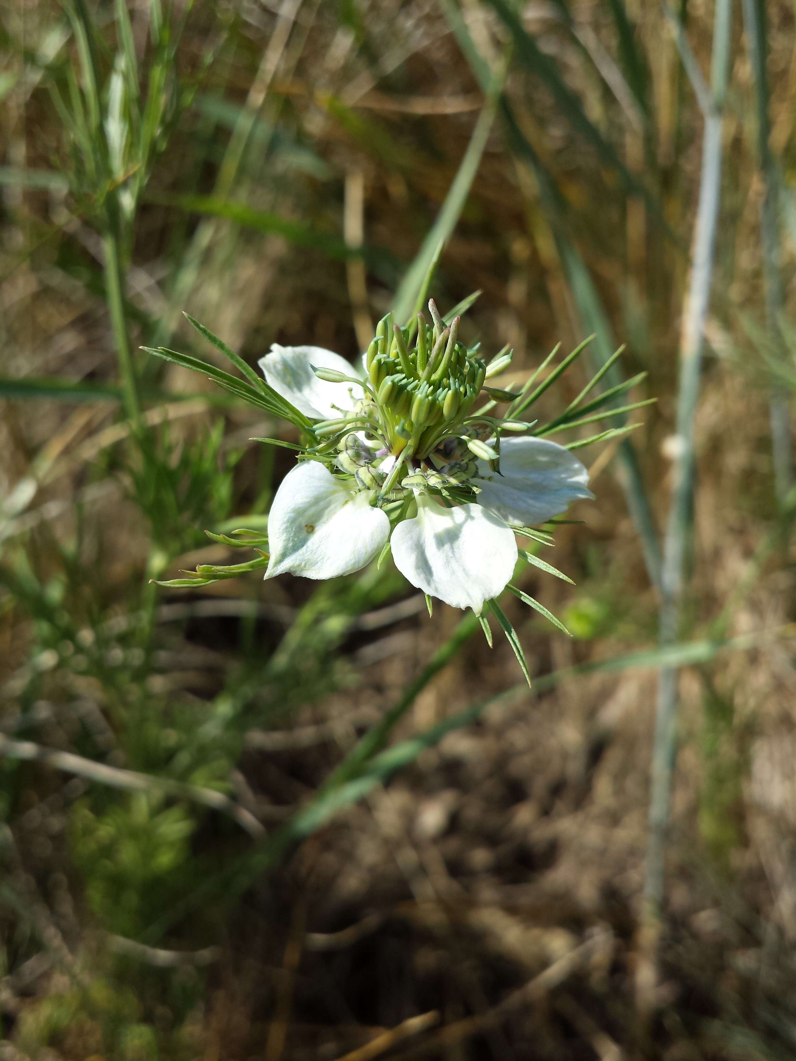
[INFO] farther-by the green stem at [120, 328] vs the white flower at [442, 518]: 26 mm
[INFO] the white petal at [455, 553] camera range: 122 mm
[INFO] distance camera to the flower center: 121 mm
[INFO] estimated depth of the spot at pixel [458, 476]: 125 mm
